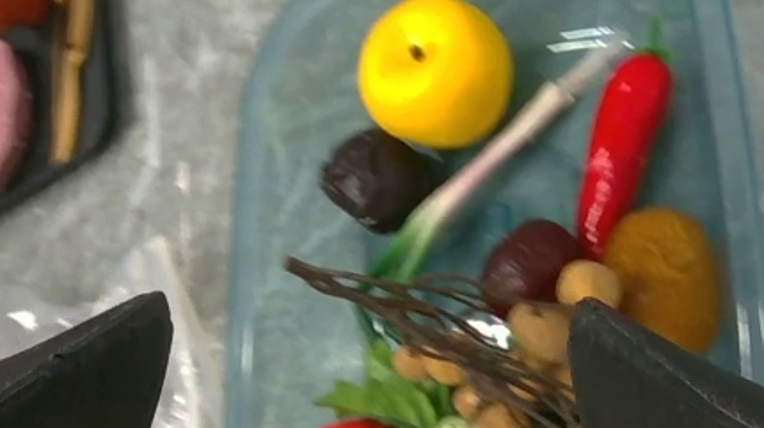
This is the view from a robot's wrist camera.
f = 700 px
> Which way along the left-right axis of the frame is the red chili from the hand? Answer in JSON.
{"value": "right"}
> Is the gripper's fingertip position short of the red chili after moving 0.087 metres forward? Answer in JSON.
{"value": true}
